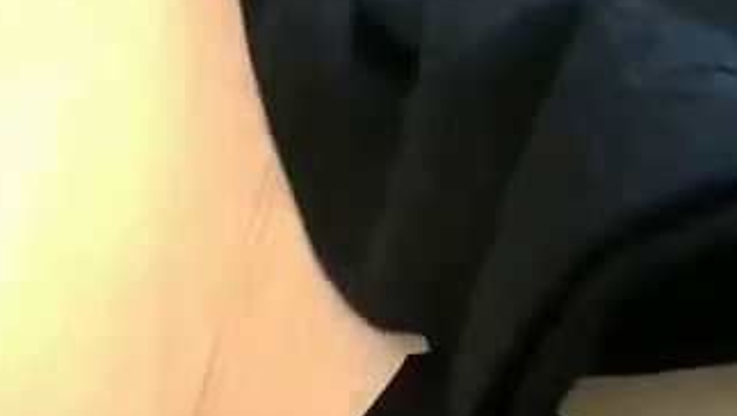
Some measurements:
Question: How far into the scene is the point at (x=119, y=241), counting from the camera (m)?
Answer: 0.130 m

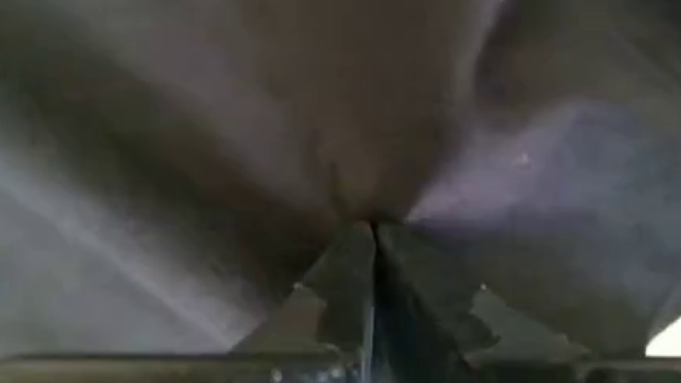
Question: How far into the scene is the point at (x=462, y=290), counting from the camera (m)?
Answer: 0.072 m

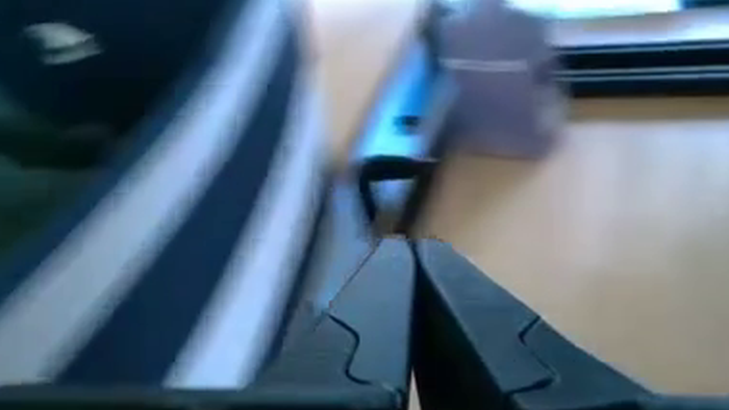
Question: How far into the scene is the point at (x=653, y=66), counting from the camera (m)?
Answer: 0.607 m

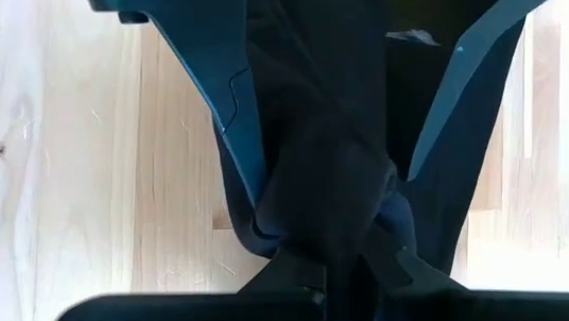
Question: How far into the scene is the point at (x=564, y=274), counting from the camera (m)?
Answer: 0.367 m

